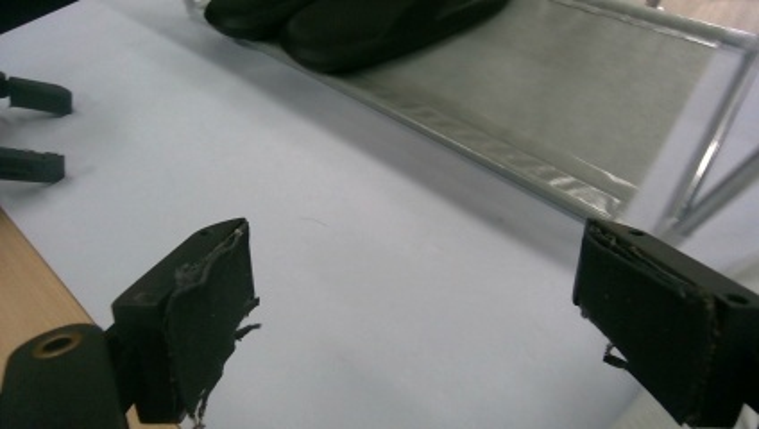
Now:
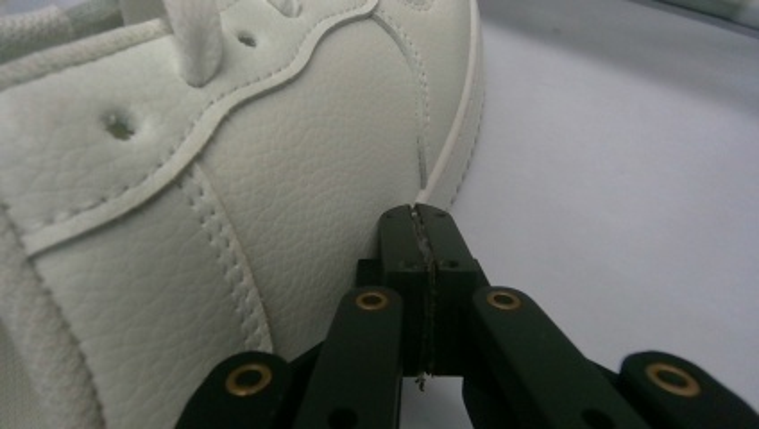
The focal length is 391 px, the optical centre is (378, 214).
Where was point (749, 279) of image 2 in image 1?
[611, 412]
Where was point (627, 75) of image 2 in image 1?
[545, 260]
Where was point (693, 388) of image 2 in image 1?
on the gripper
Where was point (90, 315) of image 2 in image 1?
out of view
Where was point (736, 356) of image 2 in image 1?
out of view
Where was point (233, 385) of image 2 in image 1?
on the gripper
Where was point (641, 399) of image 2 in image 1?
on the gripper
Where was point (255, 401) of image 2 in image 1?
on the gripper
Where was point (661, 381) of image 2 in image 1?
on the gripper
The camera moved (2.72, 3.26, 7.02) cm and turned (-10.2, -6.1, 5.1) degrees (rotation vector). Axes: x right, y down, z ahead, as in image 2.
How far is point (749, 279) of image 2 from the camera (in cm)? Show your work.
In image 1: (611, 412)
Lens distortion: small
Corrected for the turn = (611, 412) rotated by (10.2, 6.1, -5.1) degrees = (667, 319)
Parallax in x = 667 - 749 = -82 px
Pixels from centre = 667 - 378 = 289 px
Depth = (focal length × move right - pixels from centre × move ahead) / parallax = (391 × 2.72 - 289 × 7.02) / (-82) = (1063.52 - 2028.78) / (-82) = -965.26 / (-82) = 11.8 cm
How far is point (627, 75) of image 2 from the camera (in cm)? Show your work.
In image 1: (545, 260)
Lens distortion: small
Corrected for the turn = (545, 260) rotated by (10.2, 6.1, -5.1) degrees = (597, 173)
Parallax in y = 173 - 75 = 98 px
Pixels from centre = 173 - 214 = -41 px
Depth = (focal length × move down - pixels from centre × move ahead) / parallax = (391 × 3.26 - (-41) × 7.02) / 98 = (1274.66 - (-287.82)) / 98 = 1562.48 / 98 = 15.9 cm
